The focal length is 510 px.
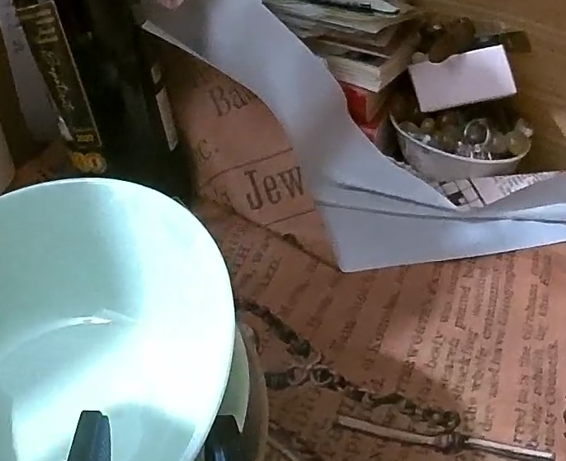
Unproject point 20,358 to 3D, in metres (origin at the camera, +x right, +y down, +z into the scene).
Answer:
(-0.099, 0.048, 0.171)

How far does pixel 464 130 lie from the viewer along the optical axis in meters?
0.328

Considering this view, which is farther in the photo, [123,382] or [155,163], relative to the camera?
[155,163]

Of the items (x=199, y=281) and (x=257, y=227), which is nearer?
(x=199, y=281)

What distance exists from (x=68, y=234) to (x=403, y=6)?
26.6 cm

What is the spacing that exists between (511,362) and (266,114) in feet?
0.628

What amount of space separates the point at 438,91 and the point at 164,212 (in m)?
0.239

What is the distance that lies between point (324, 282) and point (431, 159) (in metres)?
0.121

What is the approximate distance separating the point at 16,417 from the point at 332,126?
0.817 feet

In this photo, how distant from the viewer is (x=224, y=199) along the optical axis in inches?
12.24

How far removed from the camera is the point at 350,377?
0.226 m

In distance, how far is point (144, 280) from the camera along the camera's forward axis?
0.175m

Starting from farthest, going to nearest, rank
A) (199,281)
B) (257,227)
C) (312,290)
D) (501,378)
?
1. (257,227)
2. (312,290)
3. (501,378)
4. (199,281)

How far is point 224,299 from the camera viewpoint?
0.436 ft

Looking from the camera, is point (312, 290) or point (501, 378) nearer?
point (501, 378)

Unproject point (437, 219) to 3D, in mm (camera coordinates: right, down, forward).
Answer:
(98, -9, 314)

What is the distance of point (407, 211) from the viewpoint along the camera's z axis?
1.043 ft

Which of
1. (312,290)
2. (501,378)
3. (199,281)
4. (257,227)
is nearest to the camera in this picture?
(199,281)

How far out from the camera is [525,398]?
0.709 feet

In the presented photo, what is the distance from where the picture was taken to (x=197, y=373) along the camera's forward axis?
0.155 m

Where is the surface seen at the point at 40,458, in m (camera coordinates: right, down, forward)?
(-0.077, 0.075, 0.142)

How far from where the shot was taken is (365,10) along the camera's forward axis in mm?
302

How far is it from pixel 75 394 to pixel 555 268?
10.98 inches
